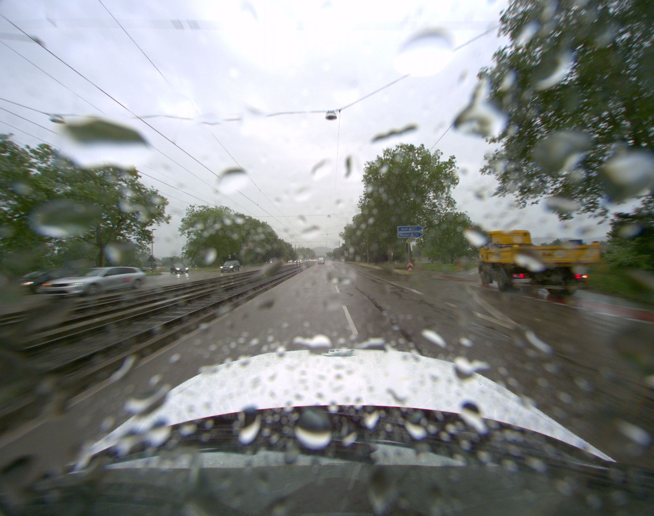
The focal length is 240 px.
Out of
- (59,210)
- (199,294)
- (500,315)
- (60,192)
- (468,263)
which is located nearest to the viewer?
(500,315)

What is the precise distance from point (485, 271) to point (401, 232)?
1172 cm

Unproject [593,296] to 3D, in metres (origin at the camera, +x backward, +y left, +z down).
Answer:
(-9.14, -9.78, 1.49)

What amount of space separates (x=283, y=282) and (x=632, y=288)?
16.8 metres

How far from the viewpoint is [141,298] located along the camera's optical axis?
11.2 metres

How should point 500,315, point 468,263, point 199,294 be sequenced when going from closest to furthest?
point 500,315 < point 199,294 < point 468,263

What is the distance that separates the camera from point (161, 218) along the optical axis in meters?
31.1

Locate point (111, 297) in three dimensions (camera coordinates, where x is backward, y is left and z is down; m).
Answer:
(-10.77, 9.69, 1.78)

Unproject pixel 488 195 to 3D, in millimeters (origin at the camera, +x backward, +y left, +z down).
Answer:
(-18201, -11653, -4494)

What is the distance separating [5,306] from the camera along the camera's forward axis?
34.8 feet

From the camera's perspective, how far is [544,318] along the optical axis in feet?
20.0

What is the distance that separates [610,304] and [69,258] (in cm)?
11086

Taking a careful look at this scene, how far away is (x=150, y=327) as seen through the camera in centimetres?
650

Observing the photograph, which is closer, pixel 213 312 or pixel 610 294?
pixel 213 312

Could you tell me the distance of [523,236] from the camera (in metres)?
13.1

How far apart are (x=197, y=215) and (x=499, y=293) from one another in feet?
182

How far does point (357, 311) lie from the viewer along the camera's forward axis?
7.06m

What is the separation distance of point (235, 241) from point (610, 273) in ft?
188

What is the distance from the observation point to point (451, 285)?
13.5m

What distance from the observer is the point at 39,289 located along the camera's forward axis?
14674mm

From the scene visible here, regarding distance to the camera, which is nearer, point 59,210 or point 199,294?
point 199,294

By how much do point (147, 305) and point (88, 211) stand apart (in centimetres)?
2011

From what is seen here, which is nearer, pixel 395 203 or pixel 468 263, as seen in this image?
pixel 395 203
